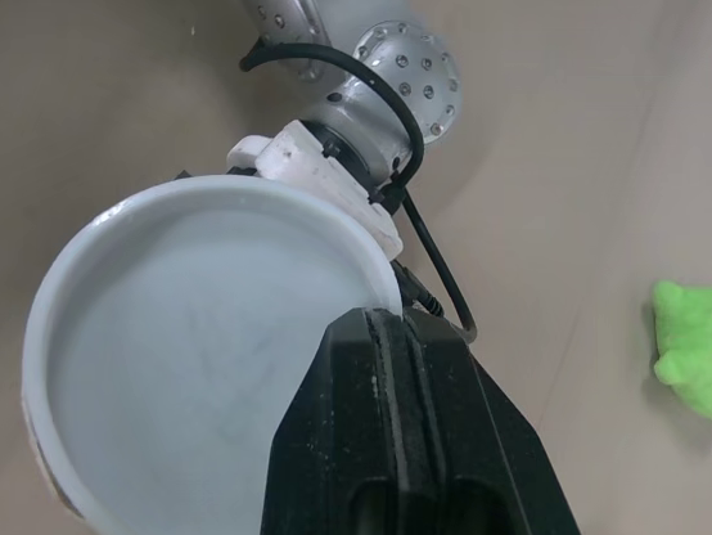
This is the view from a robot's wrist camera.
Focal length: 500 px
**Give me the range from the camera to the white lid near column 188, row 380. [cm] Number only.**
10

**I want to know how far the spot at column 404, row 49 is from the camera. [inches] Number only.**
8

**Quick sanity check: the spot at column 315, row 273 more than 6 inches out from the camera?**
no

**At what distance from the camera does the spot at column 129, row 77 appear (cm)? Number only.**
22

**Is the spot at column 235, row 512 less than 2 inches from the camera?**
no

